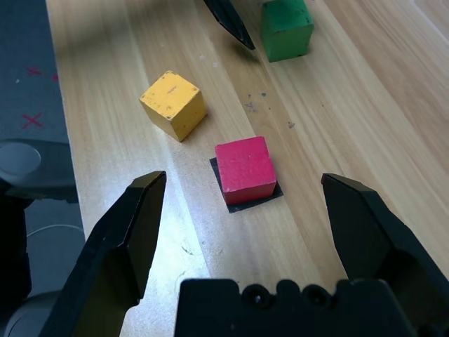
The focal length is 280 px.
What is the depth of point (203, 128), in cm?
27.0
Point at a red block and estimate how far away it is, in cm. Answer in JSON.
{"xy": [243, 168], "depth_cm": 20.8}
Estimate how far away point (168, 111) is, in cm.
23.6
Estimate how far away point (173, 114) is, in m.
0.234
